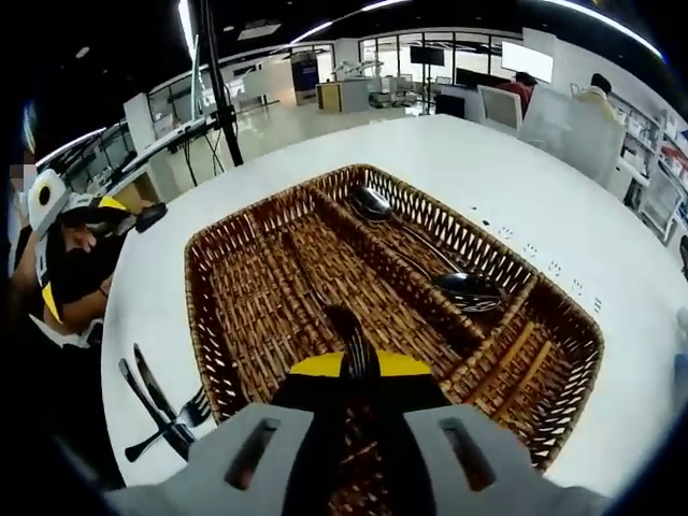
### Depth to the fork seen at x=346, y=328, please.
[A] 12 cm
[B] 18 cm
B

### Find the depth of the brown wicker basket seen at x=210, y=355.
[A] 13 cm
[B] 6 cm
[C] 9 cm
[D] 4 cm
A

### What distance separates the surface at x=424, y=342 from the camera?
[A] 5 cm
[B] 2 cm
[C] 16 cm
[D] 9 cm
C

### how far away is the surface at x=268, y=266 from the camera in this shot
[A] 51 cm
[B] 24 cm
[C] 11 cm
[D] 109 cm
B

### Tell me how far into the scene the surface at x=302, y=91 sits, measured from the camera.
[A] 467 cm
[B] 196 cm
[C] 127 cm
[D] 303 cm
A

